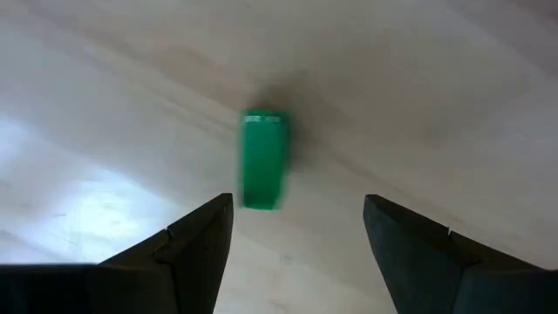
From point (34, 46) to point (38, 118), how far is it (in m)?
0.035

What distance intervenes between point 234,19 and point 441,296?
0.356 feet

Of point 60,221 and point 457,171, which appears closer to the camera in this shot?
point 457,171

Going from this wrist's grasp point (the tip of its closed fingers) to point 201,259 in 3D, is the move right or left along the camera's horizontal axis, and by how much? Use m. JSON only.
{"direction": "left", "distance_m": 0.030}

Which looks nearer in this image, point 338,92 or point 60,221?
point 338,92

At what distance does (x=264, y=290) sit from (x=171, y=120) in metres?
0.117

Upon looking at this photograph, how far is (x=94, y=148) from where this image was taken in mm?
140

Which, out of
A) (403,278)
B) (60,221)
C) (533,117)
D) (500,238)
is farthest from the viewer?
(60,221)

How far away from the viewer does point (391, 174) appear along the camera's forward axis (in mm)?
126

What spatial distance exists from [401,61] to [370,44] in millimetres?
13

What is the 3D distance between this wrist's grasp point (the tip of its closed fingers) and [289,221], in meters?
0.040

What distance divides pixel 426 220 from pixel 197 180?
10.4cm

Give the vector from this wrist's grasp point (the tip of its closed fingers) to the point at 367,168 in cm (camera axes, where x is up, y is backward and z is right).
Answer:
(1.5, -1.7, 2.9)

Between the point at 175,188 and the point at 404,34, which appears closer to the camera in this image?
the point at 404,34

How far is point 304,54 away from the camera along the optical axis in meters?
0.107

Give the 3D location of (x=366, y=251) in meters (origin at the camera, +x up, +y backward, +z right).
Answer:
(-0.049, -0.150, 0.046)

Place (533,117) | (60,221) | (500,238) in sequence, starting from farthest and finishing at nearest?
(60,221)
(500,238)
(533,117)

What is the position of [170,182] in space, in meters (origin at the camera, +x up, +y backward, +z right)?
(-0.012, -0.144, -0.057)

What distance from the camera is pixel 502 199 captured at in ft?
0.410

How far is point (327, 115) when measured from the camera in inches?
4.61

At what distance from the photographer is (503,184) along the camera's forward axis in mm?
122

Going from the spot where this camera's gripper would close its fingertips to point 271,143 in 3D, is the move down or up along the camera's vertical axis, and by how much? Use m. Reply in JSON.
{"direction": "up", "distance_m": 0.025}

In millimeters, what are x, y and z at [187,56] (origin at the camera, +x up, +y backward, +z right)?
(41, -113, -38)

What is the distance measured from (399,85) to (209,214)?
84 mm

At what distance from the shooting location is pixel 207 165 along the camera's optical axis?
0.136 m

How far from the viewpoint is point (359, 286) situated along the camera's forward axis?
163 mm

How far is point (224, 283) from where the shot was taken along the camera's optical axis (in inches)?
6.96
